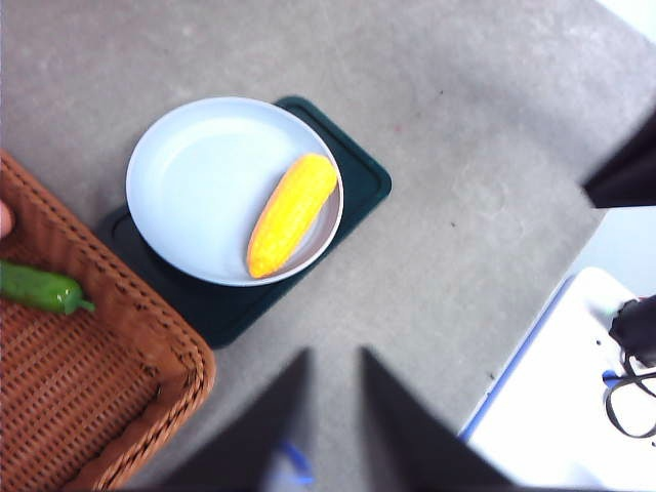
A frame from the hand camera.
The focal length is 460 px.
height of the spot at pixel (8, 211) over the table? 4.0 cm
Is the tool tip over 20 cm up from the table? yes
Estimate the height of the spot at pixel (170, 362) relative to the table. 3.8 cm
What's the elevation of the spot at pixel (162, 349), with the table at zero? 4.1 cm
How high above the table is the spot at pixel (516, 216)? 0.0 cm
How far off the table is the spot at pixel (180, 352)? 5.5 cm
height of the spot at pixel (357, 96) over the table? 0.0 cm
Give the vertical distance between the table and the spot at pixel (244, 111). 2.1 cm
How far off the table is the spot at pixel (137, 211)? 3.1 cm
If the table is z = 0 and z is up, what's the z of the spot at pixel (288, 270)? 2.3 cm
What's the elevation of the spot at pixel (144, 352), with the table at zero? 2.0 cm
